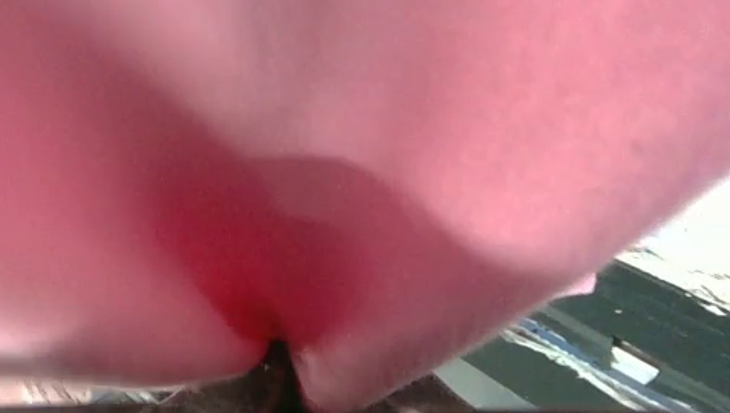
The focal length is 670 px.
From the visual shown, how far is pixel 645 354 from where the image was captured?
0.744ft

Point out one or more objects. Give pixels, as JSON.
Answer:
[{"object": "pink pillowcase", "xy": [320, 58]}]

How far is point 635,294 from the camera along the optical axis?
8.27 inches

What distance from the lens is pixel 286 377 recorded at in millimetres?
86

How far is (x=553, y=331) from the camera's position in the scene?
259mm
